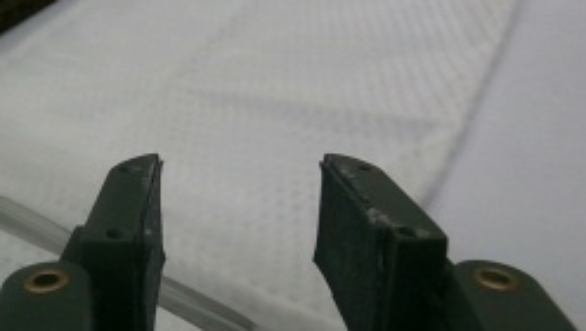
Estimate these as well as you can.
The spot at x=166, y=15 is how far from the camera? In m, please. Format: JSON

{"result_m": 0.324}

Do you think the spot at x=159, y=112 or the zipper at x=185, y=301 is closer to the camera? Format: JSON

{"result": "zipper at x=185, y=301"}

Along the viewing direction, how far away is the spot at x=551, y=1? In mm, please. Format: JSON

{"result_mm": 268}

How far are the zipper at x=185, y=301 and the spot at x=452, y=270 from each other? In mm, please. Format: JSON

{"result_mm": 110}

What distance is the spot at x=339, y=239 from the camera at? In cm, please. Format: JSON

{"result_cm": 10.0}

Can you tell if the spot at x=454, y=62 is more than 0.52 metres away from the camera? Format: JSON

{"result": false}

